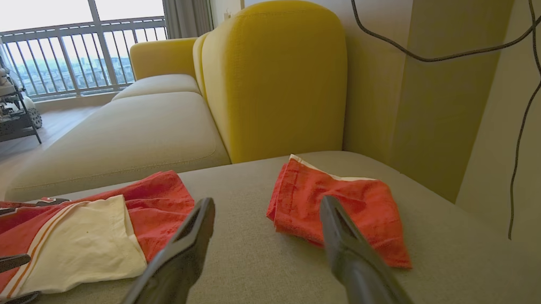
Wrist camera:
Is the yellow backrest @ (273, 75) nearer than 100 centimeters to the camera or not? (Y/N)
Y
Which is closer to where the photo was taken from, pixel (342, 110) or pixel (414, 184)?
I'd say pixel (414, 184).
Pixel (279, 76) is further than pixel (131, 263) by how much?
Pixel (279, 76) is 29.5 centimeters farther back.
How far away does pixel (534, 122) sit from the point where this was shot?
I'd estimate 42.3 centimeters.
